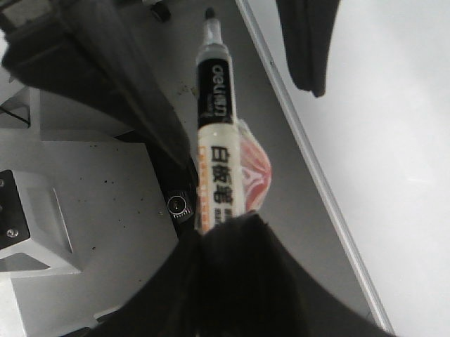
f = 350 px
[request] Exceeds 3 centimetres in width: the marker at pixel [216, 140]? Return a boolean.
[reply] false
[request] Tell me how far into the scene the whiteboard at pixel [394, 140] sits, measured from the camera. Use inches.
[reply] 12.8 inches
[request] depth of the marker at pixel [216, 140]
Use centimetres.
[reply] 12.7 centimetres
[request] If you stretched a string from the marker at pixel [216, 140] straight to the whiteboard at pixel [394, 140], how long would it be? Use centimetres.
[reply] 25.6 centimetres
